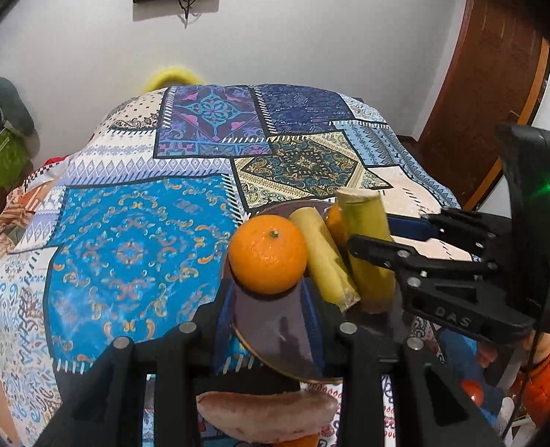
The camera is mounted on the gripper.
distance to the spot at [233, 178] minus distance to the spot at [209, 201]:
5 centimeters
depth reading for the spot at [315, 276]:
19 centimeters
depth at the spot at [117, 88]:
80 centimeters
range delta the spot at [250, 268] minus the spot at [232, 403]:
5 centimeters
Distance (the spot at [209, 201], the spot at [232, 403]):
22 centimeters
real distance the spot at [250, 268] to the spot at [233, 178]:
19 centimeters
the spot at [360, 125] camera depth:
46 centimeters
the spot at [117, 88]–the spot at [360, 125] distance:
115 centimeters
